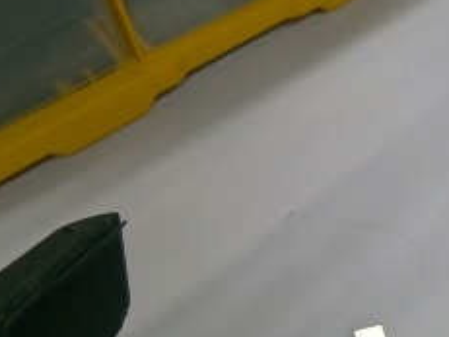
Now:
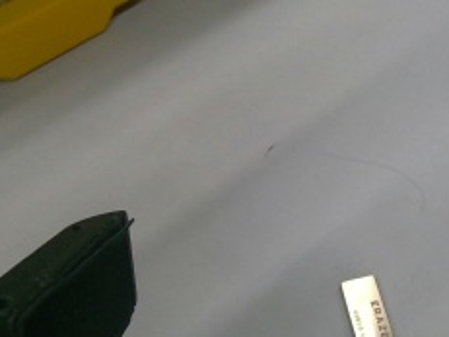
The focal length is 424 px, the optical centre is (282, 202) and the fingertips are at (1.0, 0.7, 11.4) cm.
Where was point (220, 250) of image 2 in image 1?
[245, 304]
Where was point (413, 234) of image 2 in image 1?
[415, 289]
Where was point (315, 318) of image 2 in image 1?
out of view
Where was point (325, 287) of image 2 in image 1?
[339, 336]
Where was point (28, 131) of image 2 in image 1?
[82, 199]
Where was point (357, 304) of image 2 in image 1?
out of view
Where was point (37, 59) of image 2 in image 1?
[91, 138]
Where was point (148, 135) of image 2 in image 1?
[183, 202]
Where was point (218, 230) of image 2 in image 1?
[243, 286]
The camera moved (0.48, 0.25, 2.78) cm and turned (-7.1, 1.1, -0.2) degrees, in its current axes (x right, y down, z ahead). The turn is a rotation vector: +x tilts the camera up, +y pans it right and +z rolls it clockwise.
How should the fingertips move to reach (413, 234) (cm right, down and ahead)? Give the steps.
Match in image 1: (415, 289)
Lens distortion: small
Without the rotation = (415, 289) rotated by (7.1, -1.1, 0.2) degrees = (404, 235)
Parallax in x = 404 - 413 = -9 px, too small to triangulate
Depth by eye: about 15.4 cm
Right of the camera = (x - centre x) * depth / focal length = (413 - 282) * 15.4 / 424 = 4.8 cm
Down from the camera = (y - centre y) * depth / focal length = (234 - 202) * 15.4 / 424 = 1.2 cm
From the fingertips = (right, down, depth) - fingertips = (4.8, 1.2, 15.4) - (1.0, 0.7, 11.4) = (3.8, 0.5, 4.0) cm
Between the fingers? no
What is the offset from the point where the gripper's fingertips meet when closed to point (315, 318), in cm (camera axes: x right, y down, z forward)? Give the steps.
Match in image 1: out of view, so can't triangulate
Depth by eye: about 14.2 cm
Right of the camera = (x - centre x) * depth / focal length = (315 - 282) * 14.2 / 424 = 1.1 cm
Down from the camera = (y - centre y) * depth / focal length = (318 - 202) * 14.2 / 424 = 3.9 cm
From the fingertips = (right, down, depth) - fingertips = (1.1, 3.9, 14.2) - (1.0, 0.7, 11.4) = (0.1, 3.2, 2.8) cm
Between the fingers? no
